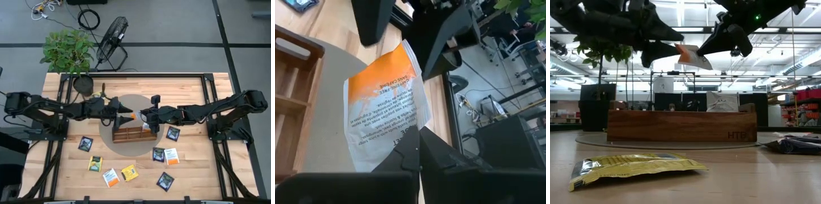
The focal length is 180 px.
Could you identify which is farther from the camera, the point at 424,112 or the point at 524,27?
the point at 524,27

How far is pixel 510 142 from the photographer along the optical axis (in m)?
2.110

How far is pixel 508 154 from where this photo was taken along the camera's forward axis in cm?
209.7

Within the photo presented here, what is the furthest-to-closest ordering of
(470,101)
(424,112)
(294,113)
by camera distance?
(470,101) > (294,113) > (424,112)

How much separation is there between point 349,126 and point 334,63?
0.244 meters

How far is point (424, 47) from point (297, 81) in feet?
0.674

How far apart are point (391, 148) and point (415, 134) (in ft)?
0.094

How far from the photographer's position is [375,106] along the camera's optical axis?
11.9cm

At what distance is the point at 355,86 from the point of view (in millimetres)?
123

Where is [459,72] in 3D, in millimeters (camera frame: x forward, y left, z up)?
(2990, -778, 466)

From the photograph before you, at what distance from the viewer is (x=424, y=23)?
0.162 m

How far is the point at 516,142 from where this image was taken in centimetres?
207.7

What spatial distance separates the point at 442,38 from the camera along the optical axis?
15.2 centimetres

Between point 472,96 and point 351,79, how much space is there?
9.866ft

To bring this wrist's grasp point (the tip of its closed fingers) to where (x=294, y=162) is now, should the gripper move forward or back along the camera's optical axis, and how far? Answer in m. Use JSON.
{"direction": "forward", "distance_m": 0.068}

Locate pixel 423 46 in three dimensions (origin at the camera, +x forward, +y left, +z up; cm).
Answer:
(14.7, -1.0, 4.4)

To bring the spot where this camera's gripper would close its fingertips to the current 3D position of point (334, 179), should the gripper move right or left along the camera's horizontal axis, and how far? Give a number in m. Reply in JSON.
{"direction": "left", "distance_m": 0.019}

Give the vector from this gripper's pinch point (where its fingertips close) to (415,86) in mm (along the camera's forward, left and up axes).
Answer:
(10, 1, 29)

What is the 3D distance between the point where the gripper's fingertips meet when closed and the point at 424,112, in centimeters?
1.4

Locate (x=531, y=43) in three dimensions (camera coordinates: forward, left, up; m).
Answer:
(5.066, -3.234, 1.550)

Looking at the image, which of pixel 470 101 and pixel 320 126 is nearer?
pixel 320 126

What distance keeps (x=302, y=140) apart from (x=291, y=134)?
1.72 inches

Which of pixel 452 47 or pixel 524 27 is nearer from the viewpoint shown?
pixel 452 47

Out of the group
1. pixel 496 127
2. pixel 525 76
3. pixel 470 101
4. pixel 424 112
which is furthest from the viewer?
pixel 525 76

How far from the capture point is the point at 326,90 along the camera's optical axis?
291 mm

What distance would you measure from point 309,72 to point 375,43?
0.215 metres

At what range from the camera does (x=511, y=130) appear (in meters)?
2.128
